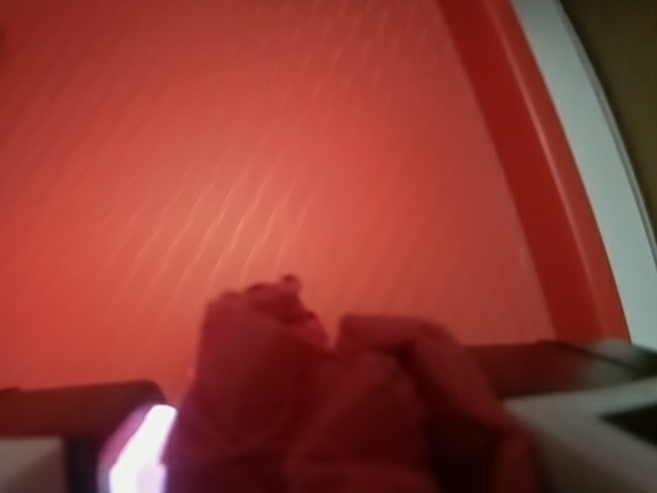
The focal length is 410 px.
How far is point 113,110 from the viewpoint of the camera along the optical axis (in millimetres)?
138

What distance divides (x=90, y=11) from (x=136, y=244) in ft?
0.295

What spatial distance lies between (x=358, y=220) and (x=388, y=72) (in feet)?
0.185

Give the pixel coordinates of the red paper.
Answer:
(339, 440)

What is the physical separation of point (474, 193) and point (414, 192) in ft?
0.072

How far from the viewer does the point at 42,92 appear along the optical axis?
13.5 centimetres

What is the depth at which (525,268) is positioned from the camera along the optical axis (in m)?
0.152

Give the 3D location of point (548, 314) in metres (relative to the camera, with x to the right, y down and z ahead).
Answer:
(0.078, 0.024, 0.151)

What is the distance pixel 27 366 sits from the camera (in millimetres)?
123

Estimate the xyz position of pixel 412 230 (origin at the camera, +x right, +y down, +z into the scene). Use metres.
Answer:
(0.029, -0.005, 0.148)

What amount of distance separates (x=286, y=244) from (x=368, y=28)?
8.7cm

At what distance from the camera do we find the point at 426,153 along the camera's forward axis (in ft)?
0.499

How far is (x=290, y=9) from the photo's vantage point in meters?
0.152

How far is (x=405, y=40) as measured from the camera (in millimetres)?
156

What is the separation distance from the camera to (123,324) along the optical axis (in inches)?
5.09

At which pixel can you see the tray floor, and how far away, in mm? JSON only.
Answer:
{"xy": [276, 147], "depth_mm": 144}
